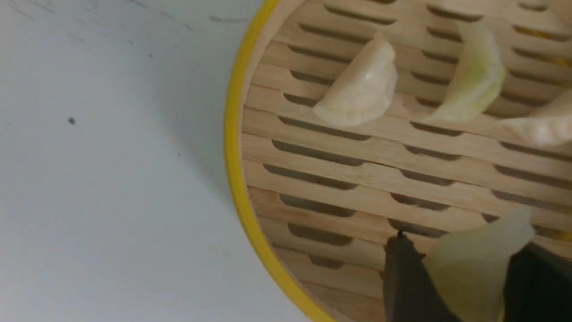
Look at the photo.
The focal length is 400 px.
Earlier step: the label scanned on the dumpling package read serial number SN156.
Which is further off, the steamer @ (233, 147) or point (537, 95)?
point (537, 95)

How far into the scene is point (216, 167), counting from the camera?
24.8 centimeters

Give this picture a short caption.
Dumplings in a slatted steamer

What distance is there between the steamer @ (233, 147) and point (49, 296)?
15.2 centimeters

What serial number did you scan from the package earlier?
SN156

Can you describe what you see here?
A dumpling is held between your dark gripper fingers over a round, slatted wooden steamer with a yellow rim, which has other dumplings in it and sits on a pale surface.

Depth reading at point (304, 230)?
22.2 centimeters

